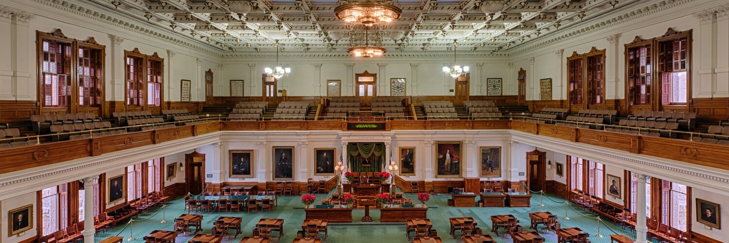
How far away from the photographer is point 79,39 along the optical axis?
505 inches

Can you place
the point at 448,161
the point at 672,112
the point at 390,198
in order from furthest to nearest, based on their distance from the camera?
1. the point at 448,161
2. the point at 390,198
3. the point at 672,112

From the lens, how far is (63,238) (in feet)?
39.3

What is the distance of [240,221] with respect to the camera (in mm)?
12914

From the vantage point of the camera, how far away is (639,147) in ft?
33.0

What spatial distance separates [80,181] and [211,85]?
1131 cm

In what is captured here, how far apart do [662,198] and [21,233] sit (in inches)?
807

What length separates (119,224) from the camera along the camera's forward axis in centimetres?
1409

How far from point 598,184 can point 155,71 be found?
68.6 feet

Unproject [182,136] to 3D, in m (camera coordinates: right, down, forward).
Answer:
(-7.33, 0.61, 14.83)

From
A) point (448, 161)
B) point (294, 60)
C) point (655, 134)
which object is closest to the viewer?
point (655, 134)

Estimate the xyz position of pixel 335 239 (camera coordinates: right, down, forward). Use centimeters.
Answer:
(-100, 401, 1253)

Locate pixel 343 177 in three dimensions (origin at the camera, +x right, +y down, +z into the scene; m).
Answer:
(-1.11, 2.96, 19.27)

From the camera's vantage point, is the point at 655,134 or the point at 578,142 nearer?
the point at 655,134

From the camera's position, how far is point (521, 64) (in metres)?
23.0

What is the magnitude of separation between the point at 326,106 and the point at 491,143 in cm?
996

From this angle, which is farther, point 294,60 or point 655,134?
point 294,60

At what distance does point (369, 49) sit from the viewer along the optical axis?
13.9m

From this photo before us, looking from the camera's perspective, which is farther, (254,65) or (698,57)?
(254,65)

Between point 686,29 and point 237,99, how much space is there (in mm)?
22757

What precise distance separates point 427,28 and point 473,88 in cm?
905

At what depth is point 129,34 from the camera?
50.2 ft

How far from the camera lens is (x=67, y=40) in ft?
40.4
